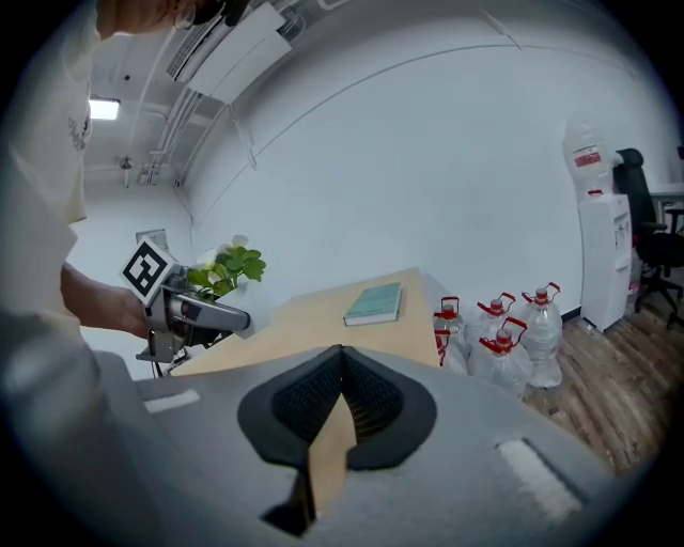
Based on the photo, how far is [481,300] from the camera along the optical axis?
2.605 feet

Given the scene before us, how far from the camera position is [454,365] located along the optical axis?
49.4cm

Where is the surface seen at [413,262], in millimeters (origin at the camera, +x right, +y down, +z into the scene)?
(424, -45, 920)

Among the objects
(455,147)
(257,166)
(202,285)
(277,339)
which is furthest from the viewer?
(257,166)

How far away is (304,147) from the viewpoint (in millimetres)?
1009

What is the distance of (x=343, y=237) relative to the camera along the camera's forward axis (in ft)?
3.474

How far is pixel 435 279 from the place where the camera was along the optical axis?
88.7 centimetres

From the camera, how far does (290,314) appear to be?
838mm

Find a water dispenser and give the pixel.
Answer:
(601, 246)

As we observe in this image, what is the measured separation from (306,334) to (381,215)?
77.0cm

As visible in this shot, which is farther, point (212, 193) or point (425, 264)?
point (212, 193)

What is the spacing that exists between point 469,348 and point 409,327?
529 mm

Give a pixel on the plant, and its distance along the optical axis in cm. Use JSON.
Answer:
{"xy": [224, 267], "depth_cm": 19.8}

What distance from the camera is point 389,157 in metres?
0.824

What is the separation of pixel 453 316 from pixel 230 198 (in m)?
2.154

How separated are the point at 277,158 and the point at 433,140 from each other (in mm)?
1136

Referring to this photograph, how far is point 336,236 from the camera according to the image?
107.9 centimetres

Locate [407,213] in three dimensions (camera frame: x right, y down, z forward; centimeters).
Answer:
(37.8, -32.6, 86.7)
